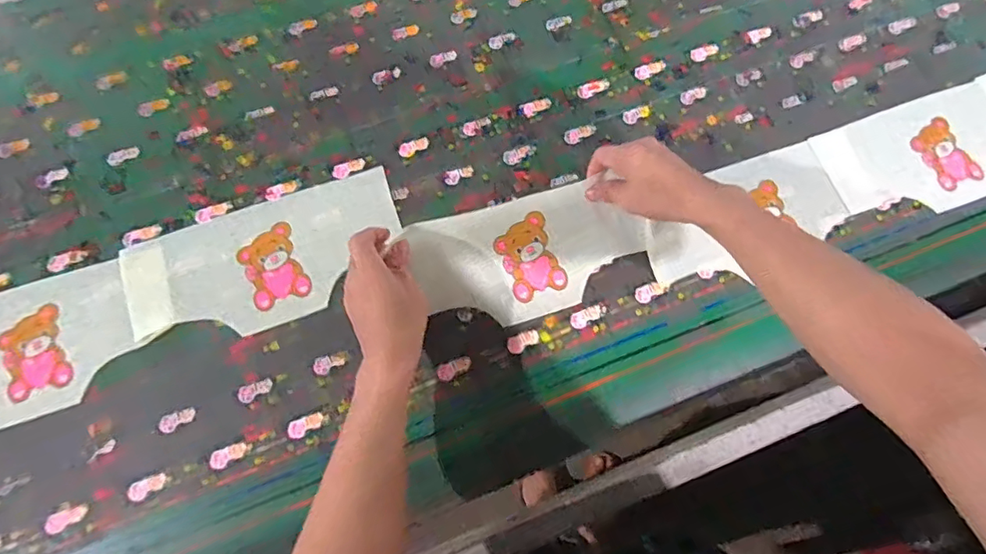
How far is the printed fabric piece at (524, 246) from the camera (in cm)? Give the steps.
Endpoints: (418, 281), (645, 225)
Actual span ≈ 24.8 cm
Apparent span = √((645 − 418)² + (281 − 225)²) = 234 px
Focal length ≈ 530 px
Distance from the camera = focal length × actual span ÷ apparent span = 530 × 24.8 ÷ 234 = 56.2 cm
